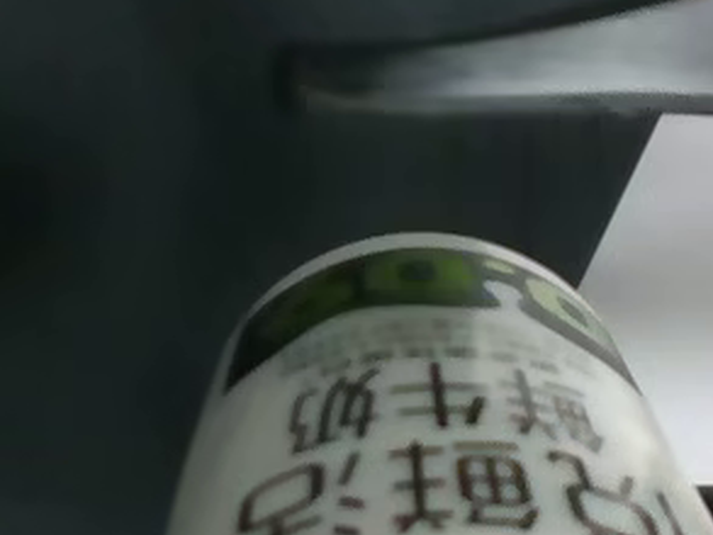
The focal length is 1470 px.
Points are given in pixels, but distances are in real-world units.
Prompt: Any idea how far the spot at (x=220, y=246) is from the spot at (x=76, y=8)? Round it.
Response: roughly 3 in

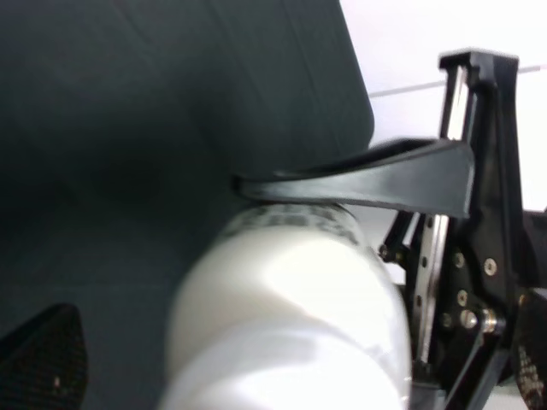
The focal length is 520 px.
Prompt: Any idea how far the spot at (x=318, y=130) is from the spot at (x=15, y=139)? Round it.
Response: roughly 13 in

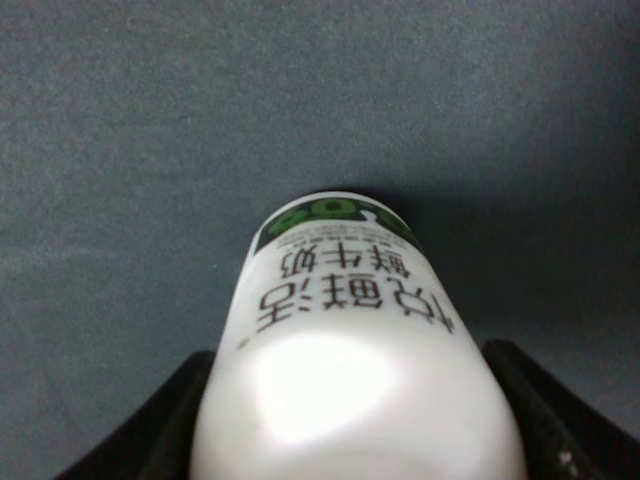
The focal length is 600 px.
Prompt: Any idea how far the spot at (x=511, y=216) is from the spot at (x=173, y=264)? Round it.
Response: roughly 4 in

